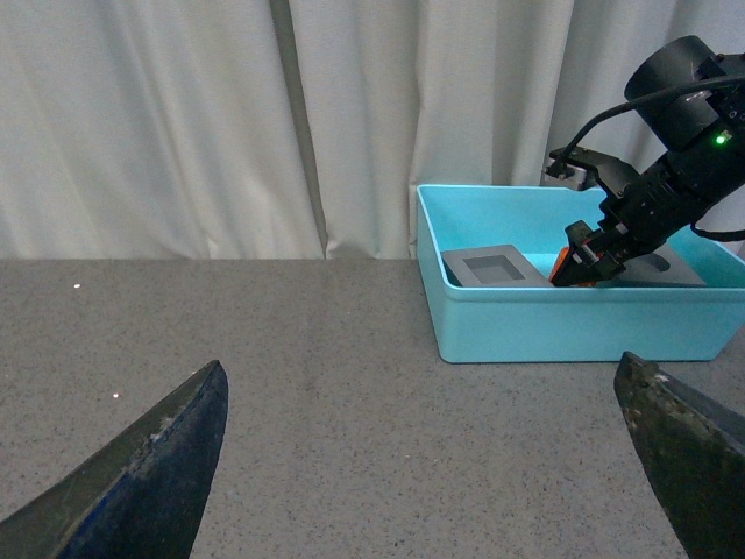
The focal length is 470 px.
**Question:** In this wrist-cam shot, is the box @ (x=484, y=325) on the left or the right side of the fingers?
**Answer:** Easy: right.

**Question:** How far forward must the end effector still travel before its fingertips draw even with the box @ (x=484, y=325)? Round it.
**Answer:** Close to 29 centimetres.

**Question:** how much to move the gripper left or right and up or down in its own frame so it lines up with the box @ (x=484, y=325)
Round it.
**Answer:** Move 10 centimetres right and 19 centimetres down.

